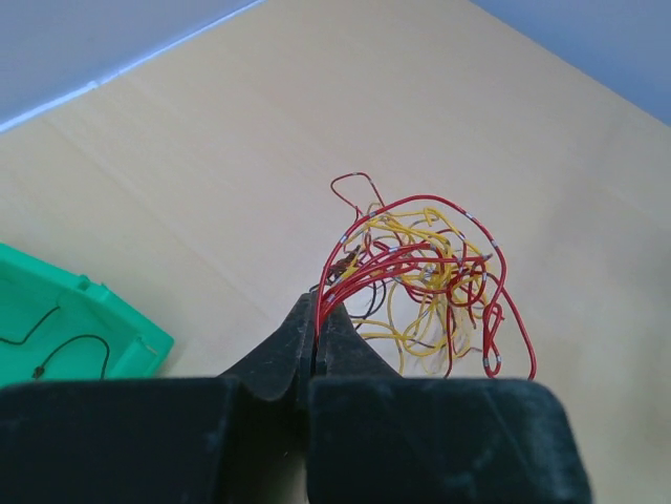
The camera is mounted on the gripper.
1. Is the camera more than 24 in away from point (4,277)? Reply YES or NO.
NO
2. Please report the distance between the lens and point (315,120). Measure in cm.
Roughly 47.3 cm
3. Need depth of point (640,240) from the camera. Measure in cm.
Roughly 47.7 cm
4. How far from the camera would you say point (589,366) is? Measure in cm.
Roughly 38.9 cm
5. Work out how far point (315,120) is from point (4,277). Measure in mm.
Roughly 330 mm
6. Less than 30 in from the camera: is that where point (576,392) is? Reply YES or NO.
YES
